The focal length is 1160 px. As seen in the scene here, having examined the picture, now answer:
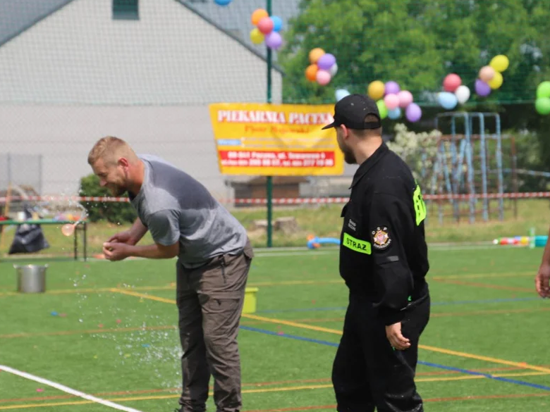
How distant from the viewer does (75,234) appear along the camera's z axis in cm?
1788

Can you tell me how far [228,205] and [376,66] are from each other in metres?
5.52

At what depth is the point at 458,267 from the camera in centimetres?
1809

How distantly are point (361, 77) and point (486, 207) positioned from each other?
5.74 meters

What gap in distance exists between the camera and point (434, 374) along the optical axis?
884 centimetres

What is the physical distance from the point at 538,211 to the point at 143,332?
90.1 feet

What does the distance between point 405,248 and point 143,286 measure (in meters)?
10.4

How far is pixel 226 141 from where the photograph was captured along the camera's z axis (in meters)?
21.7

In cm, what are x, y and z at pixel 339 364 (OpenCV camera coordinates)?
(30, 74, 538)

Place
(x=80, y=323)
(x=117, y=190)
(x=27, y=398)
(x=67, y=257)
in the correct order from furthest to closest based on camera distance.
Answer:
(x=67, y=257) → (x=80, y=323) → (x=27, y=398) → (x=117, y=190)

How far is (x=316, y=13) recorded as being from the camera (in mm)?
34561

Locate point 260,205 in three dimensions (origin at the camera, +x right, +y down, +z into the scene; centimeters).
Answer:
(-41, -2, 3263)

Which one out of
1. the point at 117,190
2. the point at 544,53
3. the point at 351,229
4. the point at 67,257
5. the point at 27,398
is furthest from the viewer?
the point at 544,53

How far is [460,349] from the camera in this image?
10.1 m

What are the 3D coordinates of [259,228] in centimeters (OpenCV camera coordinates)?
(-36, 51, 2642)

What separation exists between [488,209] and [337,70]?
6852 millimetres

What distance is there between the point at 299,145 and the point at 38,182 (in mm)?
14047

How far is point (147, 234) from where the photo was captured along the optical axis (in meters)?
7.00

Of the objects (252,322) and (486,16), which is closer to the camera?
(252,322)

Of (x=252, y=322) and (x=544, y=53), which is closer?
(x=252, y=322)

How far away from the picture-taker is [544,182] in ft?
151

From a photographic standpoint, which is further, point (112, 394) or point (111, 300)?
point (111, 300)

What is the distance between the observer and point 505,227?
2700 cm
